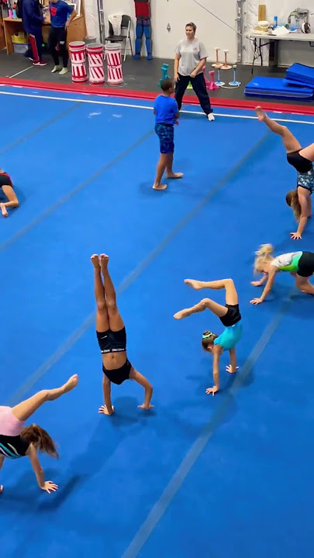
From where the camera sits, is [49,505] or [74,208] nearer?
[49,505]

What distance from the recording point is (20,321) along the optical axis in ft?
23.3

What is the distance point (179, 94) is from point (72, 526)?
802cm

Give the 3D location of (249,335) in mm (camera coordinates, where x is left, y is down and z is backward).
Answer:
(-934, 577, -6707)

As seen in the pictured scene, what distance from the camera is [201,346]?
641 cm

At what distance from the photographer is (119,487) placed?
5.29m

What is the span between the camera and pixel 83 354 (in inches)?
259

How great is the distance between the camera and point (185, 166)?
392 inches

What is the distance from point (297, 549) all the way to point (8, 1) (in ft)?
45.1

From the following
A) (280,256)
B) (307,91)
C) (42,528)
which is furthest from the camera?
(307,91)

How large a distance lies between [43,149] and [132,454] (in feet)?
21.4

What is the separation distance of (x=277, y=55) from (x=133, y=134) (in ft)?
13.2

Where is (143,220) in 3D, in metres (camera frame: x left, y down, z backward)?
(0.18, -0.77, -8.74)

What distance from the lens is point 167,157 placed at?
912cm

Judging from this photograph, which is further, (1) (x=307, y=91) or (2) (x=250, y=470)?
(1) (x=307, y=91)

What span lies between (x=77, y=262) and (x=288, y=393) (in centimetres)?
319

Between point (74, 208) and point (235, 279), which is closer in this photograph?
point (235, 279)

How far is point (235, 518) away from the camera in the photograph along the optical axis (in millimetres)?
4992

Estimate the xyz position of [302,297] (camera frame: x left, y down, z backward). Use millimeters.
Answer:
(-1586, 207, -7207)

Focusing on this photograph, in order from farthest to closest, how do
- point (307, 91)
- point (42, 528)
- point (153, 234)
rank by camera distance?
1. point (307, 91)
2. point (153, 234)
3. point (42, 528)

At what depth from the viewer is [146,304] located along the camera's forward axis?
720 cm

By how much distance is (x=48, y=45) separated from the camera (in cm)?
1395

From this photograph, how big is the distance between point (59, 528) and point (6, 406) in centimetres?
111
